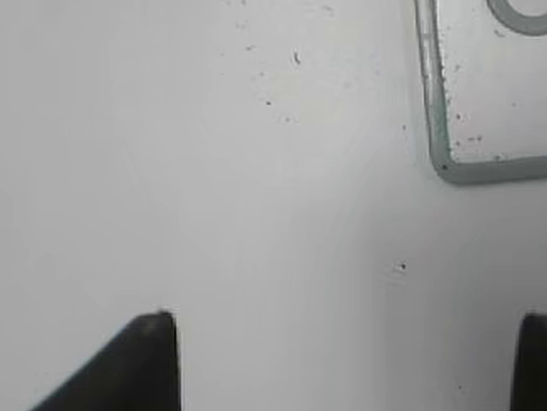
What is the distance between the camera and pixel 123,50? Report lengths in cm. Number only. 35.0
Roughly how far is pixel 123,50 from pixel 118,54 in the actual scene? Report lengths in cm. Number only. 0.3
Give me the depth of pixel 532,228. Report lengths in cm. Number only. 32.9
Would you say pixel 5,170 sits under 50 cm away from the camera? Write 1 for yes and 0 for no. 1
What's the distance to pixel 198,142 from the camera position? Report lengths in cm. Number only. 34.9
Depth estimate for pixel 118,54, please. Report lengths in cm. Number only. 35.1
